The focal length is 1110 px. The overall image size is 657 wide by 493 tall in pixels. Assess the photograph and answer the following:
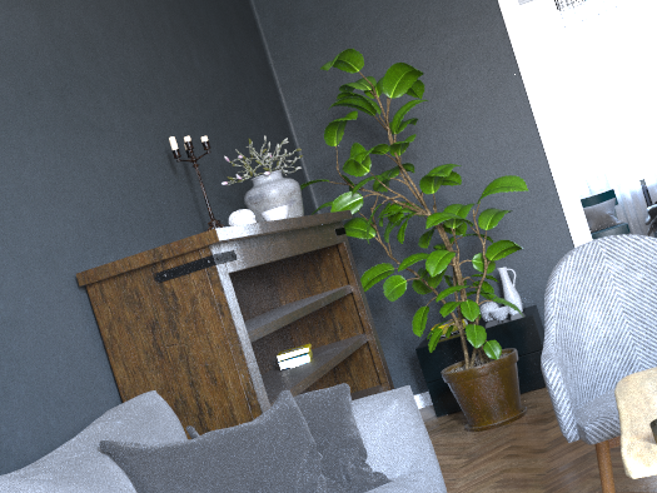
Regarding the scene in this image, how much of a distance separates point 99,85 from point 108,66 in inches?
6.2

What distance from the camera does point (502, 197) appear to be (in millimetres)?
6236

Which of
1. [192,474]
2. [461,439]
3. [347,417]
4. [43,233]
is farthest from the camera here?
[461,439]

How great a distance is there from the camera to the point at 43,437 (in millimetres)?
2910

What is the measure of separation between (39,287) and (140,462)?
892 millimetres

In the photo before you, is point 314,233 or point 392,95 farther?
point 392,95

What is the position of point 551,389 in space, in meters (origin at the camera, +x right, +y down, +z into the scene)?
(0.57, 0.37, 2.80)

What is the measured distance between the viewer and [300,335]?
5.10 m

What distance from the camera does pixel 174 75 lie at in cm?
479

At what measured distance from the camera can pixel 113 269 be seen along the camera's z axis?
3290 mm

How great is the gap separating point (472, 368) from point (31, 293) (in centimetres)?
252

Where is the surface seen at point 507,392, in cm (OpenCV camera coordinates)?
(83, 68, 513)

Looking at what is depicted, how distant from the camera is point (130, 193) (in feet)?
13.0

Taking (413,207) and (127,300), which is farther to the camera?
(413,207)

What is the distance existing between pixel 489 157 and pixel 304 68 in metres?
1.19

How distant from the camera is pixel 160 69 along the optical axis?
4.65 meters

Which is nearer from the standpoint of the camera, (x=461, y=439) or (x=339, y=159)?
(x=461, y=439)

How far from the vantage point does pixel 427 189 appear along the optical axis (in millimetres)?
5234

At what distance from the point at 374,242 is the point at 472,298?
0.65m

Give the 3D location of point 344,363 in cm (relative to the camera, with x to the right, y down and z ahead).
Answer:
(8, 53, 506)

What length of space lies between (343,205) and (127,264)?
7.09ft

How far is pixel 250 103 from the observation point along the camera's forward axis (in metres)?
5.84

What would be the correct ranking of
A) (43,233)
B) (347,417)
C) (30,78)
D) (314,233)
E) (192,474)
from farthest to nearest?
(314,233)
(30,78)
(43,233)
(347,417)
(192,474)
